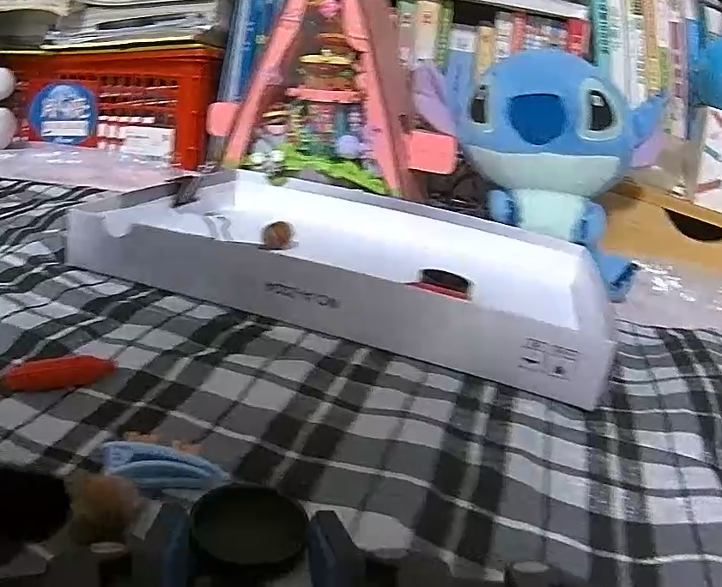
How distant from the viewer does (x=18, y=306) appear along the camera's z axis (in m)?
0.276

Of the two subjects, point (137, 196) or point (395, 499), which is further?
point (137, 196)

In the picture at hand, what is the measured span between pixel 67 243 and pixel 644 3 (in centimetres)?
59.3

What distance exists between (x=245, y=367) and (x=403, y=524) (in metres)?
0.106

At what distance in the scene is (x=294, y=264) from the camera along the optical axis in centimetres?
30.8

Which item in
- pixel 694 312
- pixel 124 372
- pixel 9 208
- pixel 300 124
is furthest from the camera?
pixel 300 124

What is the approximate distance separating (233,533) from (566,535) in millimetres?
118

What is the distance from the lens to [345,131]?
1.742ft

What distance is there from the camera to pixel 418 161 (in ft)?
1.767

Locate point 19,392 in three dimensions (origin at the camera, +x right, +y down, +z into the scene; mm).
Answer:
(-131, 37, 219)

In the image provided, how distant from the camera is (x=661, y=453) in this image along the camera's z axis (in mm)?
255

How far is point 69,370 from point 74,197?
0.318 metres

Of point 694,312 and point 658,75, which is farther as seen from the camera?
point 658,75

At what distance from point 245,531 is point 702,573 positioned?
153 mm

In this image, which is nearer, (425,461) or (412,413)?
(425,461)

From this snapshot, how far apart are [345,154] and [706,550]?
41.7 centimetres

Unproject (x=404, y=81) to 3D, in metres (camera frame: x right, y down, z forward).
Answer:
(0.044, -0.190, 0.554)

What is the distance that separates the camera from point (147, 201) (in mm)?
420

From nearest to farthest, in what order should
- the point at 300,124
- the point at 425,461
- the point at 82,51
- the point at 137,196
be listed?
the point at 425,461 < the point at 137,196 < the point at 300,124 < the point at 82,51

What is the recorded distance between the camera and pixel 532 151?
47.4 cm

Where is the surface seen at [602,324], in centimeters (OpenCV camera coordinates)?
(13.0, 1.4, 32.6)

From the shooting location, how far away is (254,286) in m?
0.316

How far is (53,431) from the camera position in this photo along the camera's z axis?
0.201 meters
